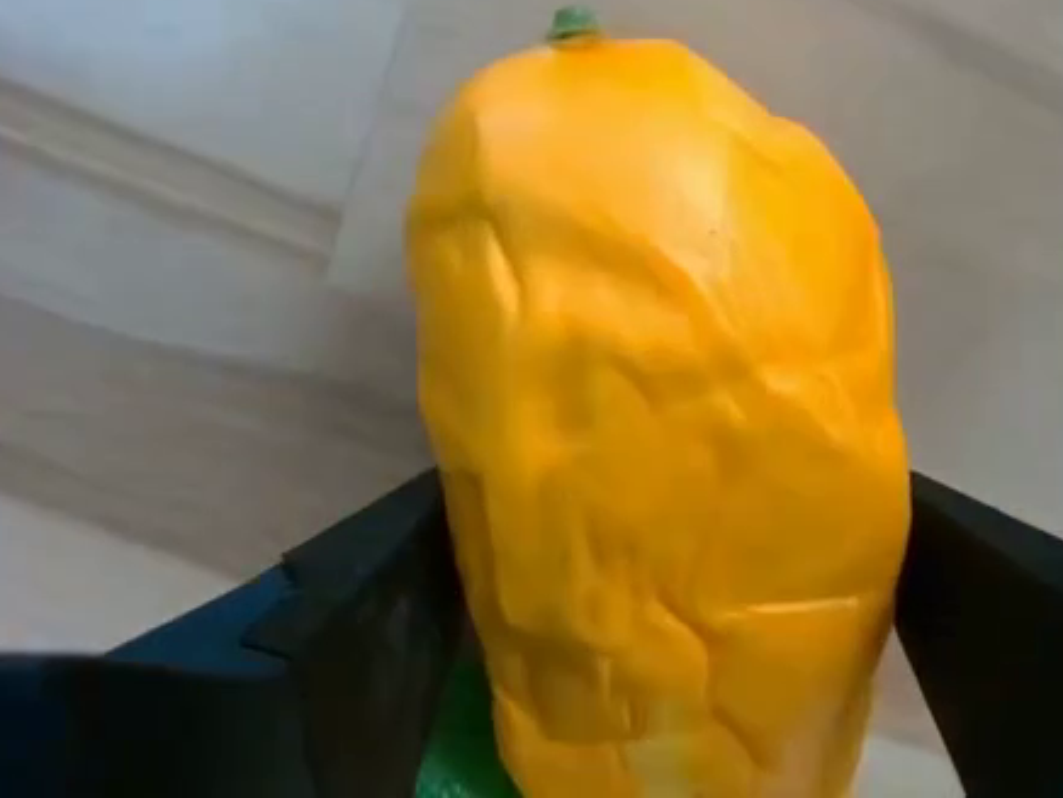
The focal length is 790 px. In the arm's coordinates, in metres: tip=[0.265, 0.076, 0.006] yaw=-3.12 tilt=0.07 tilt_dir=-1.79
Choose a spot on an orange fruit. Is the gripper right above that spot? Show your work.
Orange fruit: at (660, 412)
Going straight down, the gripper lands at: (688, 504)
Offset right in the image ≈ -0.007 m
Offset up in the image ≈ 0.023 m
Image right, in the arm's axes = (cos(yaw), sin(yaw)) = (cos(-3.12), sin(-3.12)) = (-1.000, -0.022)
Image up, in the arm's axes = (-sin(yaw), cos(yaw)) = (0.022, -1.000)
Move = offset right × image right + offset up × image up = -0.007 × (-1.000, -0.022) + 0.023 × (0.022, -1.000) = (0.008, -0.023) m
Goal = tip + move = (0.265, 0.076) + (0.008, -0.023) = (0.273, 0.053) m
Length of the move = √(0.008² + (-0.023)²) = 0.024 m
Lined up (within 0.02 m)? 0.024 ≥ 0.02, so no
